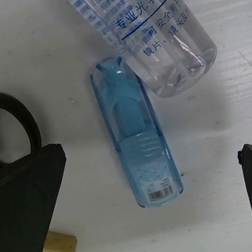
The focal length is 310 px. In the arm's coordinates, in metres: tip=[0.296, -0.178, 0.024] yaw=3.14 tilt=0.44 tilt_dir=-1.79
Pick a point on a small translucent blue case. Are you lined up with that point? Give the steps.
Small translucent blue case: pixel (137, 137)
Going straight down, the gripper lands at: (152, 150)
Error right in the picture ≈ -0.007 m
Error up in the picture ≈ 0.009 m
Picture right, in the arm's axes = (cos(yaw), sin(yaw)) = (cos(3.14), sin(3.14)) = (-1.000, 0.002)
Picture up, in the arm's axes = (-sin(yaw), cos(yaw)) = (-0.002, -1.000)
Move = error right × picture right + error up × picture up = -0.007 × (-1.000, 0.002) + 0.009 × (-0.002, -1.000) = (0.007, -0.009) m
New position = tip + move = (0.296, -0.178) + (0.007, -0.009) = (0.303, -0.187) m
Distance to move = √(0.007² + (-0.009)²) = 0.011 m
Lined up (within 0.02 m)? 0.011 < 0.02, so yes
